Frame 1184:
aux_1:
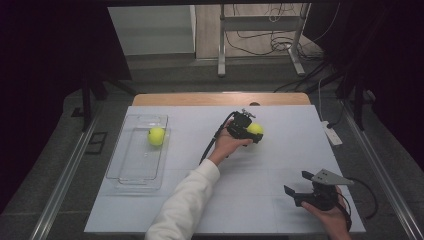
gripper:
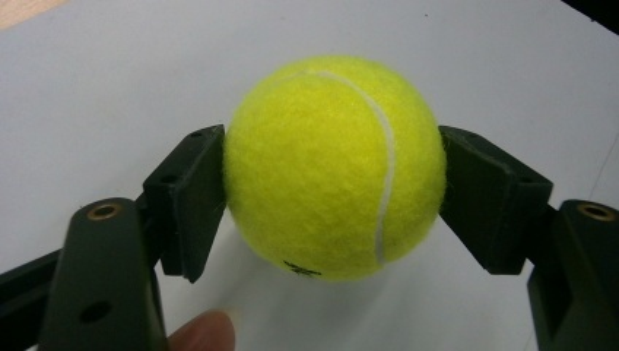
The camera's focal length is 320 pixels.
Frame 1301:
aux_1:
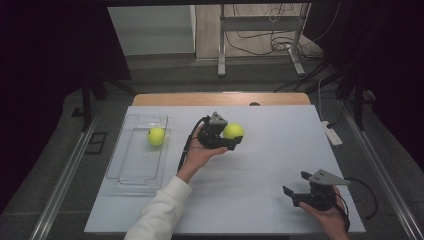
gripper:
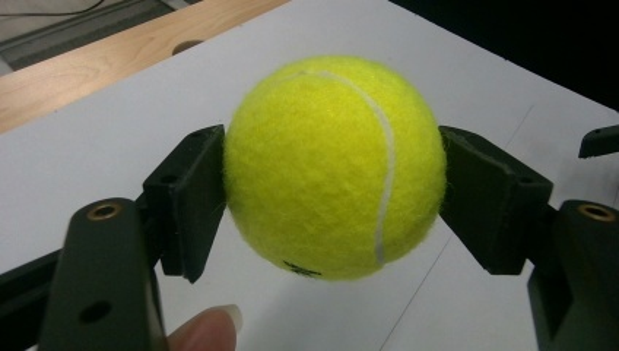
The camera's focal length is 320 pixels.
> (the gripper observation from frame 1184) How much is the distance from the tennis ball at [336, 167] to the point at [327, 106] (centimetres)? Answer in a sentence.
Measured point to point, the tennis ball at [336, 167] and the point at [327, 106] are 1.6 cm apart.
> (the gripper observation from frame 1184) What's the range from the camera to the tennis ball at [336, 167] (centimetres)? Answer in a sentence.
The estimated depth of the tennis ball at [336, 167] from the camera is 7.9 cm.
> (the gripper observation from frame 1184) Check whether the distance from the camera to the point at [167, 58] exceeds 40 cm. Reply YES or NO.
NO
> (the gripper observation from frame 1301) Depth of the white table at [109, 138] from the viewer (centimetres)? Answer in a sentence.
The estimated depth of the white table at [109, 138] from the camera is 24.7 cm.
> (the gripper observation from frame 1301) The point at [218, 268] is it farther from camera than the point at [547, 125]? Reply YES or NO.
NO
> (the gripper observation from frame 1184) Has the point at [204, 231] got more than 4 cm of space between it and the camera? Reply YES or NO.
YES
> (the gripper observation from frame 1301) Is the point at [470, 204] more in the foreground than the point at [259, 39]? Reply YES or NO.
YES
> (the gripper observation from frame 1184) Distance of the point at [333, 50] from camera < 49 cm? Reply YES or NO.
YES
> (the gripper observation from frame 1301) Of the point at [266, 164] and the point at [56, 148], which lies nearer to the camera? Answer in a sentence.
The nearer to the camera, of the point at [266, 164] and the point at [56, 148], is the point at [266, 164].
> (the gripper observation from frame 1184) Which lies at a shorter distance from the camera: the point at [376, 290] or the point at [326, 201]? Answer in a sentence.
The nearer to the camera, of the point at [376, 290] and the point at [326, 201], is the point at [326, 201].
